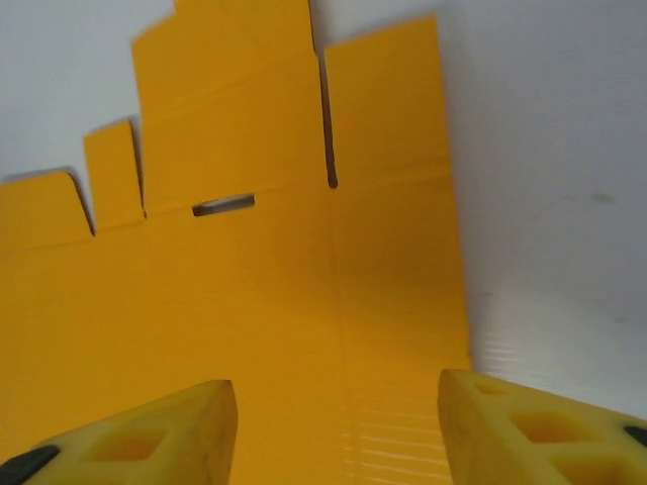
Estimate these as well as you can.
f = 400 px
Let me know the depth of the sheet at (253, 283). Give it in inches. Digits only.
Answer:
6.3
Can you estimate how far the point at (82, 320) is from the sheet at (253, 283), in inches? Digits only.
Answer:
4.6
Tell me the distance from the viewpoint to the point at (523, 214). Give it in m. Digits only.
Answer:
0.116
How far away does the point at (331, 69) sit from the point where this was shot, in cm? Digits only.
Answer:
13.7
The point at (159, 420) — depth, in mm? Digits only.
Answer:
71
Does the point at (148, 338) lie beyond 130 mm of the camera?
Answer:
yep
